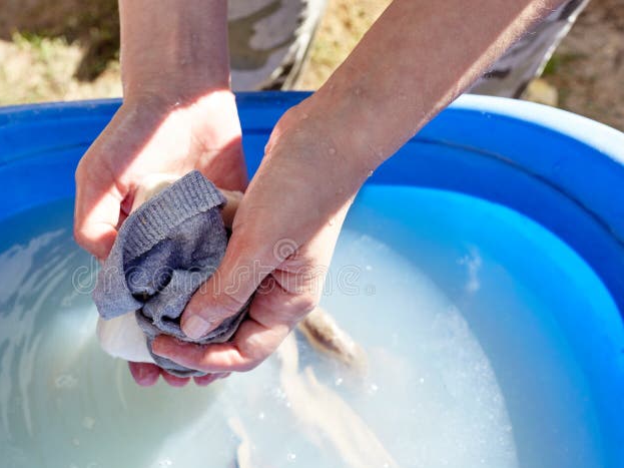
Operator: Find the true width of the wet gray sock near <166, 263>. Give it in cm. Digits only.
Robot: 9.1
